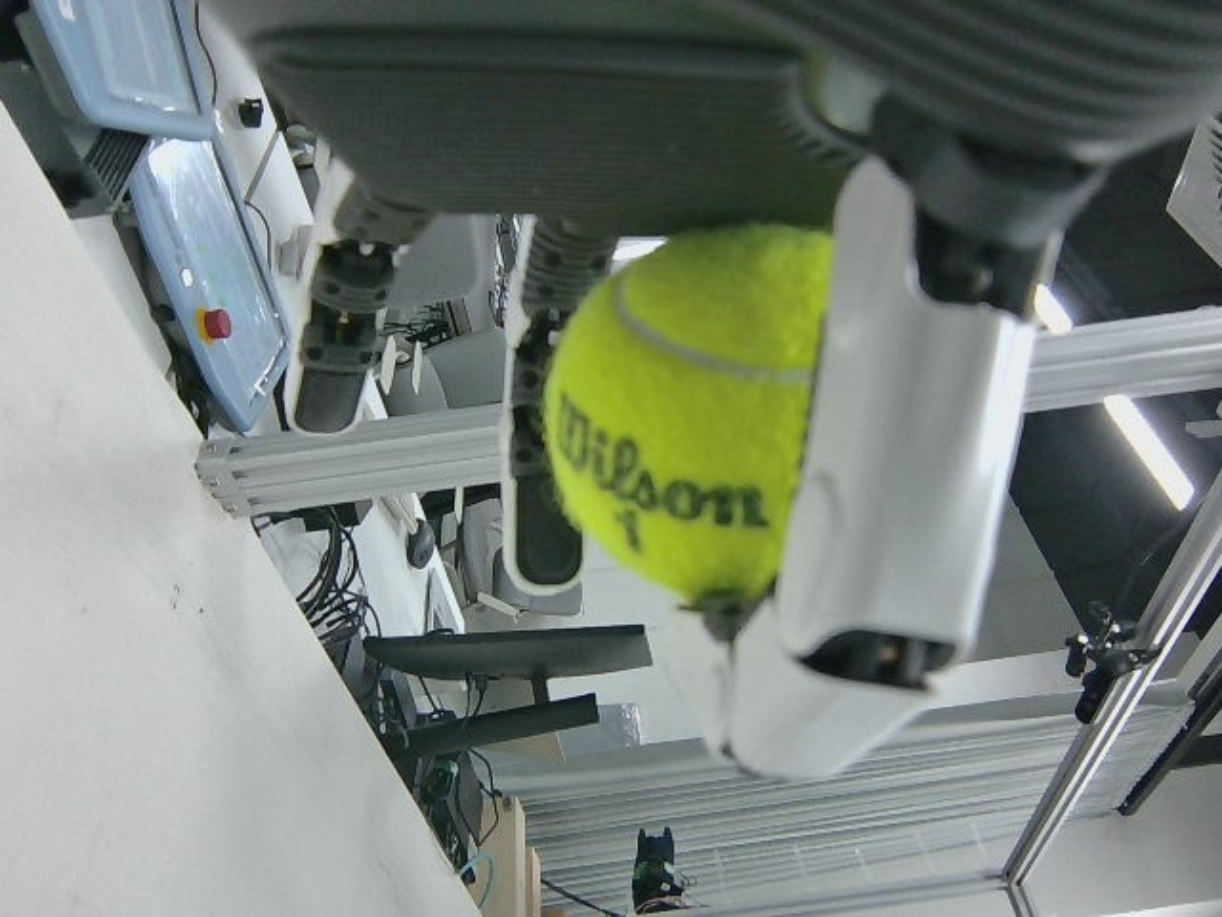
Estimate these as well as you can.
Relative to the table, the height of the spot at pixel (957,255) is 14.3 inches.
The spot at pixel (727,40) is 13.7 inches above the table.
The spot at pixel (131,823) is 0.0 inches above the table.
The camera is 13.0 inches above the table.
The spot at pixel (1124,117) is 14.7 inches above the table.
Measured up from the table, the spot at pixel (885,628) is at 14.0 inches.
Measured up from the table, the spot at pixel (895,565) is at 14.0 inches.
